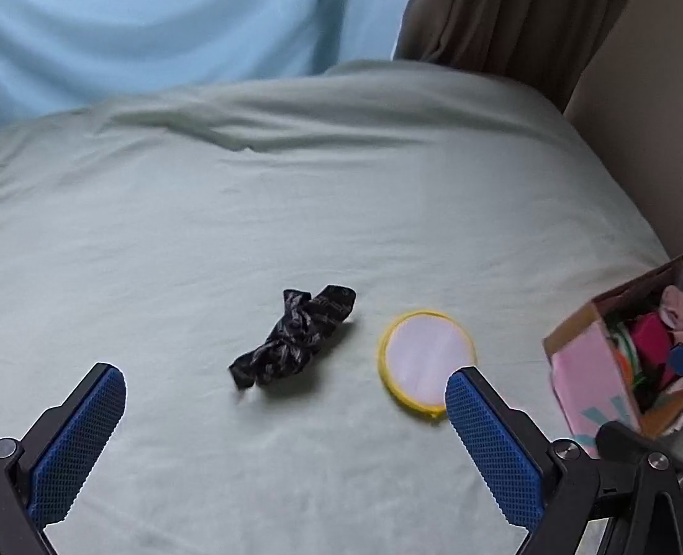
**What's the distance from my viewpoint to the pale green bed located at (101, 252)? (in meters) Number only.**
0.376

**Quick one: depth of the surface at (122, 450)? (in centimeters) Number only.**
27.4

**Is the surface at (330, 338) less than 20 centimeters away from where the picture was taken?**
No.

